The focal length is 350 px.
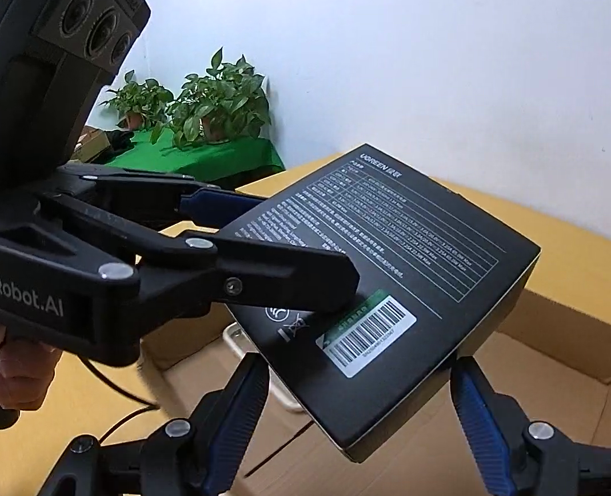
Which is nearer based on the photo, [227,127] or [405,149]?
[405,149]

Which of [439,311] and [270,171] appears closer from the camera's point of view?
[439,311]

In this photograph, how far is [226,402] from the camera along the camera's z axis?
85mm

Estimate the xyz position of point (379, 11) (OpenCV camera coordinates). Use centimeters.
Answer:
(17.4, -64.5, 78.0)

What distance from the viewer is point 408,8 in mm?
718

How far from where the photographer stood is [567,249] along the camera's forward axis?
1.792ft

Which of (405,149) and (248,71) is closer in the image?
(405,149)

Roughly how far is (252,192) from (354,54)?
1.645ft

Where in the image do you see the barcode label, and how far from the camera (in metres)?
(368, 335), 0.102 metres

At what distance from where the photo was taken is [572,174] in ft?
1.959

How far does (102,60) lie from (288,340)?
132 mm

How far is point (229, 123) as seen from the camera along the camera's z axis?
45.90 inches

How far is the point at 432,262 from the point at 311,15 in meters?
1.119

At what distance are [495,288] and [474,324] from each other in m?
0.015

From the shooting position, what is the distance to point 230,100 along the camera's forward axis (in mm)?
1131

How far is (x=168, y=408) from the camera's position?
0.271m

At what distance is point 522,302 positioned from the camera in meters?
0.344

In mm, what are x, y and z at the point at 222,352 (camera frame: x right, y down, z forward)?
(-102, 123, 400)
